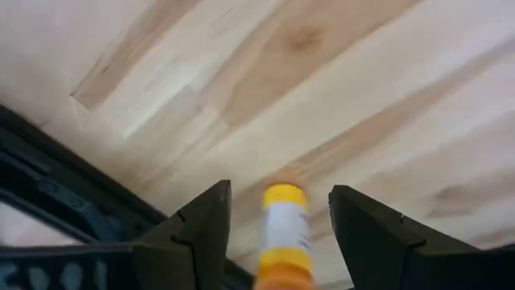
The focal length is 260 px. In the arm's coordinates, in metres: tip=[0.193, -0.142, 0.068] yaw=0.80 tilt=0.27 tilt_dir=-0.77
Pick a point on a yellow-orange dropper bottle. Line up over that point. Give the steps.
Yellow-orange dropper bottle: at (285, 261)
Spot straight below the gripper: (275, 114)
Error right in the picture ≈ 0.004 m
Error up in the picture ≈ -0.060 m
Picture right, in the arm's axes = (cos(yaw), sin(yaw)) = (cos(0.80), sin(0.80)) = (0.697, 0.717)
Picture up, in the arm's axes = (-sin(yaw), cos(yaw)) = (-0.717, 0.697)
Move = error right × picture right + error up × picture up = 0.004 × (0.697, 0.717) + (-0.060) × (-0.717, 0.697) = (0.046, -0.039) m
Target = tip + move = (0.193, -0.142) + (0.046, -0.039) = (0.239, -0.181) m
Distance to move = √(0.046² + (-0.039)²) = 0.060 m
Lined up already (within 0.02 m)? 0.060 ≥ 0.02, so no
